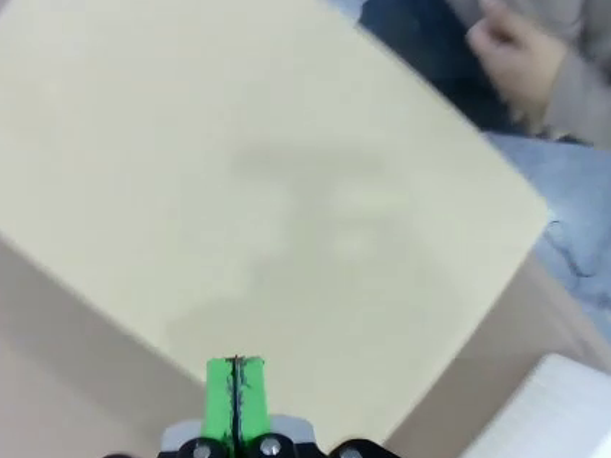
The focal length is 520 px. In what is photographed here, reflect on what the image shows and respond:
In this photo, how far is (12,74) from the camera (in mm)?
240

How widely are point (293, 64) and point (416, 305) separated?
0.145m

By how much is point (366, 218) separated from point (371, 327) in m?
0.060

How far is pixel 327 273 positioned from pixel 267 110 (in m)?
0.090

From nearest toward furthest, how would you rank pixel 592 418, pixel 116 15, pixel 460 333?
pixel 116 15, pixel 460 333, pixel 592 418

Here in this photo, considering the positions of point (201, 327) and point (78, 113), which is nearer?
point (78, 113)

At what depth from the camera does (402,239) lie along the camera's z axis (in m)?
0.280

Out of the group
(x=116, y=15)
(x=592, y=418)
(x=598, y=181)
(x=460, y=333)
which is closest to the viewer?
(x=116, y=15)

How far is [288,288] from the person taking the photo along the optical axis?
0.275 m

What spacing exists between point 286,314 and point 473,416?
26.4 cm

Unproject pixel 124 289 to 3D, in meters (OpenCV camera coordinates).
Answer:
(-0.095, 0.032, 0.263)

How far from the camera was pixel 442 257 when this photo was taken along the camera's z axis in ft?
0.932

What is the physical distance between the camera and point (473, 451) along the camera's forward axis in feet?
1.432

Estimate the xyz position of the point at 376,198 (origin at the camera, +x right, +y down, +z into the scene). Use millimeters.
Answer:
(37, -16, 275)

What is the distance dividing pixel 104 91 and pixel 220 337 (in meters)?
0.143

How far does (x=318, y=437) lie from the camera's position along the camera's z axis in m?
0.288

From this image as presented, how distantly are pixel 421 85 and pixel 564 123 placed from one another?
16.8cm

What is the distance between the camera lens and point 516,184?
285 mm

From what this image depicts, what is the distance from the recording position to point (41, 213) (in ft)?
0.827

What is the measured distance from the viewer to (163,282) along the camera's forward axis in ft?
0.872

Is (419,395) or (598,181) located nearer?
(419,395)

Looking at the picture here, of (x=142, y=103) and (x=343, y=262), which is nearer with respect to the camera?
(x=142, y=103)

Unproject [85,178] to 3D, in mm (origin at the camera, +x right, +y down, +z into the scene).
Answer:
(-113, -27, 253)
